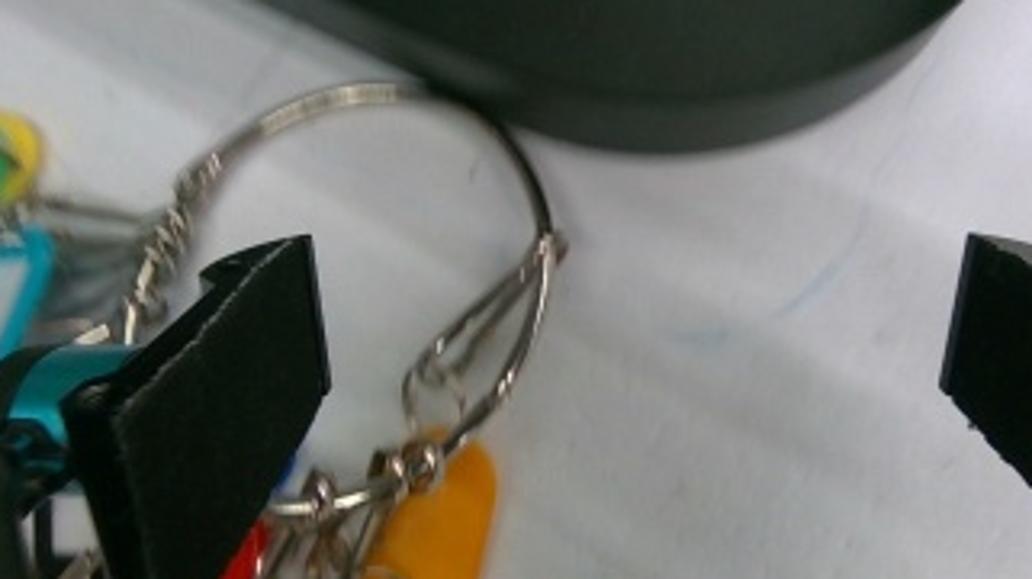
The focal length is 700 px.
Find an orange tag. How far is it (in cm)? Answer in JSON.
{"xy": [432, 535], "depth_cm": 12.9}
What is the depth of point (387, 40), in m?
0.139
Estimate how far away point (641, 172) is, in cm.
14.9
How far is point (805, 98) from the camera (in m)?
0.127
